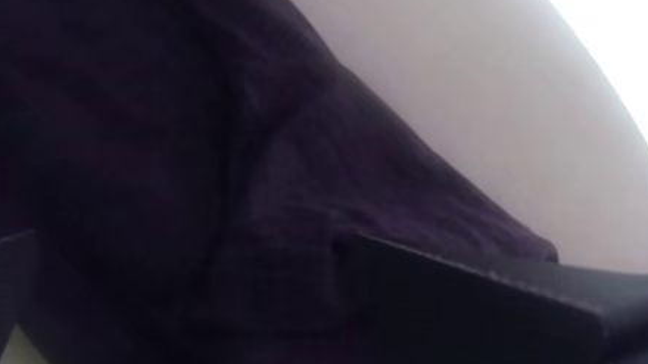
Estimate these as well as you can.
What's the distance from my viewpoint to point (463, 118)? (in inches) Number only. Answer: 9.8
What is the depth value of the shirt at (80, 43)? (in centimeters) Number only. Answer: 17.2
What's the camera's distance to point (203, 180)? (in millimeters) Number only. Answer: 177
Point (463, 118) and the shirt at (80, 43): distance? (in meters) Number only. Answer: 0.182
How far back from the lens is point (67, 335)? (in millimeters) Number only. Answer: 153
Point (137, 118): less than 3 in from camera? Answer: no
